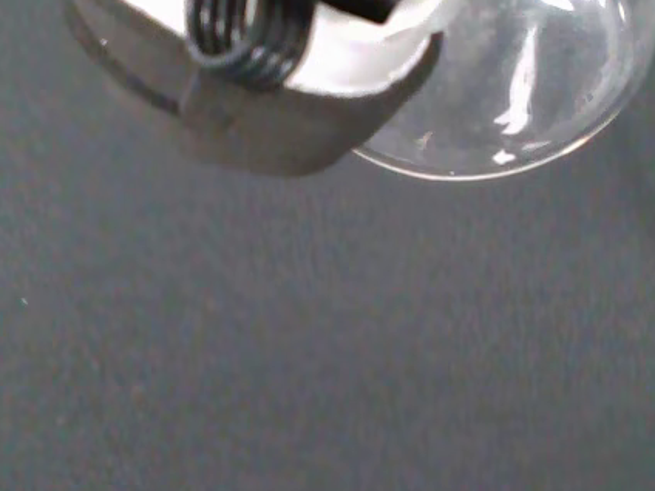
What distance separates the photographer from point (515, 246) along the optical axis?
0.858 ft

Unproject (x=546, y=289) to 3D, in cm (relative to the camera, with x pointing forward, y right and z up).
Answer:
(25.5, 5.9, -1.2)

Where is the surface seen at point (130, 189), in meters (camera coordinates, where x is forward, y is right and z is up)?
(0.282, -0.058, 0.017)

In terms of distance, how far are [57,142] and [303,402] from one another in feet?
0.375

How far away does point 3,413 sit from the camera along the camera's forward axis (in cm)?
25.4

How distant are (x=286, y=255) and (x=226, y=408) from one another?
46mm

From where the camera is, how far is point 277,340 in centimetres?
25.5

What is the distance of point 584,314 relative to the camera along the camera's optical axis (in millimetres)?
251

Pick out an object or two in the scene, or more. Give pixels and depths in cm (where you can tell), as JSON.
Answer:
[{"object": "beaker", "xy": [535, 64]}, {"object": "cloth", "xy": [320, 419], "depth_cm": 24.5}]

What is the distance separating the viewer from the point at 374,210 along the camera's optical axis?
0.888 feet

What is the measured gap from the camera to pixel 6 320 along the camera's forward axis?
0.266 meters

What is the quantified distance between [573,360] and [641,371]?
17 mm

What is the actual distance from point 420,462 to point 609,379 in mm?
54

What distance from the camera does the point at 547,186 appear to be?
0.882 ft

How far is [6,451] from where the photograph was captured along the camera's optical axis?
250mm
